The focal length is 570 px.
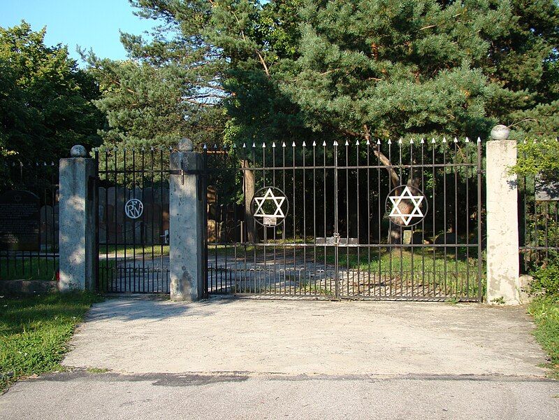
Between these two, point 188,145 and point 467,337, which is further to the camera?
point 188,145

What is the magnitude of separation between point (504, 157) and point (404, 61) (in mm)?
8031

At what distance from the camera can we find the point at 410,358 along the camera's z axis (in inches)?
262

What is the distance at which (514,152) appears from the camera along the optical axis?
30.3ft

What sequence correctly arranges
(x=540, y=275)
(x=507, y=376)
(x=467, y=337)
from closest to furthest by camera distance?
(x=507, y=376), (x=467, y=337), (x=540, y=275)

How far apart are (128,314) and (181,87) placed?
46.4ft

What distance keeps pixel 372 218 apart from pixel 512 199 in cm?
1855

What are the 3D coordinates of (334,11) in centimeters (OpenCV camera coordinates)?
(145, -525, 1523)

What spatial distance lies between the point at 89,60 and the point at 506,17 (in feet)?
54.3

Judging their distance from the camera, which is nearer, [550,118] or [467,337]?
[467,337]

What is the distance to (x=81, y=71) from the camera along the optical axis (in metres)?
37.0

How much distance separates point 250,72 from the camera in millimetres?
17469

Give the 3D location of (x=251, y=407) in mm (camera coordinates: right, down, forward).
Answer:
(-252, 1758, 5121)

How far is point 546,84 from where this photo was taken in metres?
20.1

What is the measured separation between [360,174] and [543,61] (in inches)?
312

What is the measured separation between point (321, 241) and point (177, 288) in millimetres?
2646

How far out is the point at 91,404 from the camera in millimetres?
5266

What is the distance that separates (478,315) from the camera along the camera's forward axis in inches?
347

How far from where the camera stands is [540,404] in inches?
202

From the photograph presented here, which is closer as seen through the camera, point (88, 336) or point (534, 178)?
point (88, 336)

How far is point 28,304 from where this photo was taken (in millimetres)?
9594

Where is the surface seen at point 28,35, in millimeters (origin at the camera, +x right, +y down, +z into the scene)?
(-15398, -10717, 35344)

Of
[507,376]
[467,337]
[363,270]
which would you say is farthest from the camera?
[363,270]
